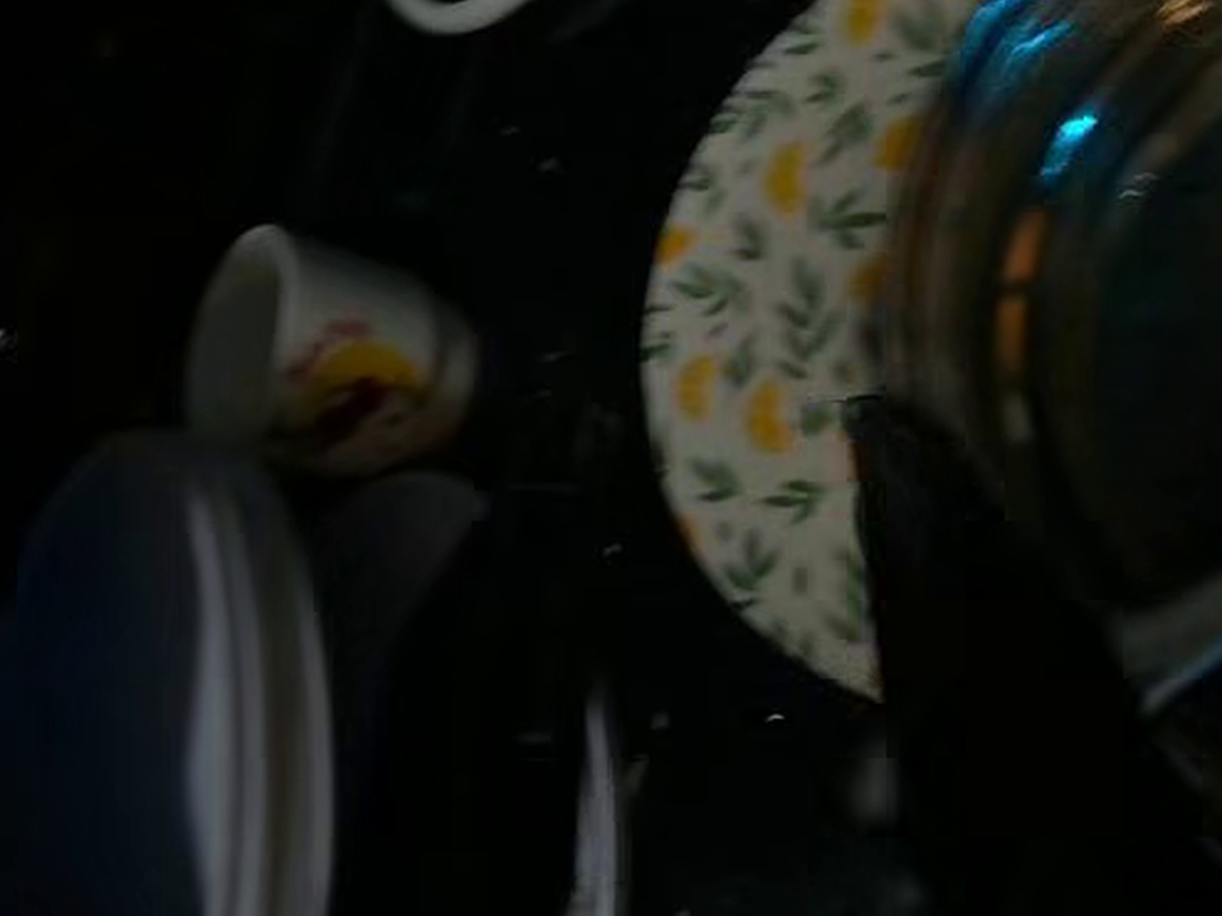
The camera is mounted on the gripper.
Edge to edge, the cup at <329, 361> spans 2.8 in.
